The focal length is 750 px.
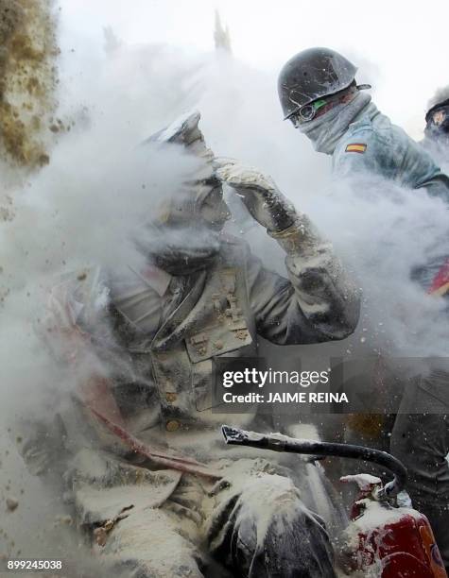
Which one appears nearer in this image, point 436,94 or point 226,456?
point 226,456

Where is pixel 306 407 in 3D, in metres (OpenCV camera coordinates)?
(0.43, 0.62, 3.89)

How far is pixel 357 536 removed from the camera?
2.89 meters

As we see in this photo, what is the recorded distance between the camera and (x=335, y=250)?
325cm

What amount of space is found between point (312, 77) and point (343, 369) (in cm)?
170

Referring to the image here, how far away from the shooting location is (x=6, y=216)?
3.10 meters

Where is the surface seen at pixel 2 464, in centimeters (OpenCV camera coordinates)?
(-107, 85, 361)

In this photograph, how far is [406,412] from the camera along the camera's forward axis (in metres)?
4.05

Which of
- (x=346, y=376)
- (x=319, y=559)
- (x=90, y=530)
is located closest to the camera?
(x=319, y=559)

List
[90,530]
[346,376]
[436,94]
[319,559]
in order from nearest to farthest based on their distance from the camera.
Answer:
1. [319,559]
2. [90,530]
3. [346,376]
4. [436,94]

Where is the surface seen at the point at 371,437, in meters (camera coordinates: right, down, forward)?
(0.83, 0.84, 4.22)

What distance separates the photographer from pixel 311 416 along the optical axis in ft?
12.8

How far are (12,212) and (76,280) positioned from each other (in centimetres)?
41

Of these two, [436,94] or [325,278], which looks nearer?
[325,278]

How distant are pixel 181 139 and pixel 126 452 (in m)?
1.37

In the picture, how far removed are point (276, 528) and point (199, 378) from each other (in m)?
0.92

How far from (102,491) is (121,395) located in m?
0.41

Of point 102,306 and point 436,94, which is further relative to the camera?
point 436,94

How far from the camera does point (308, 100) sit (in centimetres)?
438

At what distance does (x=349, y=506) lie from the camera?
3.46 metres

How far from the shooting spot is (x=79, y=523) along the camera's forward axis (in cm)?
308

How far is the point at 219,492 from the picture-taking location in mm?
2992

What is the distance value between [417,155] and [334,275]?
1.37m
